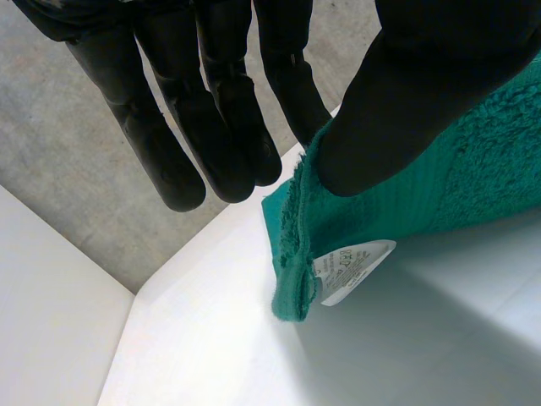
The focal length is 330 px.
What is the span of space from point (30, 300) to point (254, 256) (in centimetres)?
30.7

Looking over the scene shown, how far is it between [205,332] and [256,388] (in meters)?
0.120

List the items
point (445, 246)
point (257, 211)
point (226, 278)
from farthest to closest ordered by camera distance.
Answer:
1. point (257, 211)
2. point (226, 278)
3. point (445, 246)

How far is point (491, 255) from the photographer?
0.169 meters

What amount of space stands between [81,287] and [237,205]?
0.289 metres

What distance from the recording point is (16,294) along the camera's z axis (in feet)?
1.374

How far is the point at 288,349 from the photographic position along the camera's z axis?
8.79 inches

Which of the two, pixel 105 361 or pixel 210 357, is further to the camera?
pixel 105 361

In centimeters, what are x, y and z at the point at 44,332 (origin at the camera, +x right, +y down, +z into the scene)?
(-28.3, 15.9, 41.0)

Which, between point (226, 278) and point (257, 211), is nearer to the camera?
point (226, 278)

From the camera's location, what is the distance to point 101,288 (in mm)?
579

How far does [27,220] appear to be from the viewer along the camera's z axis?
55.1cm

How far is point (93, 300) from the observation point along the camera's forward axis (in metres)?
0.533

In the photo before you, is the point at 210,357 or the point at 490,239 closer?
the point at 490,239

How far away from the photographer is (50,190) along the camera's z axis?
0.595m

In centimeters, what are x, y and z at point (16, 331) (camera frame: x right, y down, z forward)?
(-29.6, 14.6, 38.2)

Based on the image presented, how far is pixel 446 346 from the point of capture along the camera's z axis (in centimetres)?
15.0

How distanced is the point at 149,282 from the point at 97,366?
21.2cm

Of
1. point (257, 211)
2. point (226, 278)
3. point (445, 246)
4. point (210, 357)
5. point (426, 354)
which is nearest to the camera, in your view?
point (426, 354)

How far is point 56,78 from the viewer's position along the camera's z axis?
55.7cm

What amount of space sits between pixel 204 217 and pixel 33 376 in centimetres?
36.9

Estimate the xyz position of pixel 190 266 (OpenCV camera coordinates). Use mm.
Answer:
(-127, 96, 523)

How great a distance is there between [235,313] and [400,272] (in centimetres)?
16.6
